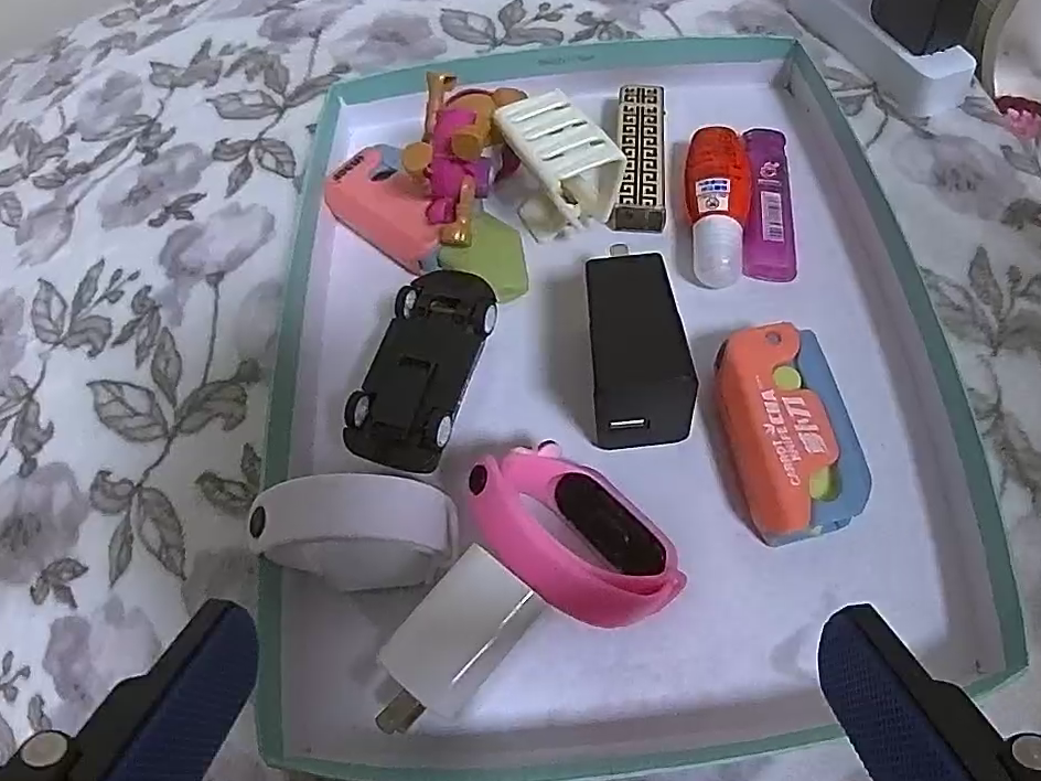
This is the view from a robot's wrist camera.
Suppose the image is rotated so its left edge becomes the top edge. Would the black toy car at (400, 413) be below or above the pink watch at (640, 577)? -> above
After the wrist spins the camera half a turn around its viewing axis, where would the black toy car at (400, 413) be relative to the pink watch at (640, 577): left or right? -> right
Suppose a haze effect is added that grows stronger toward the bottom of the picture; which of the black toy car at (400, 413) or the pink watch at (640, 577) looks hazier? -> the pink watch
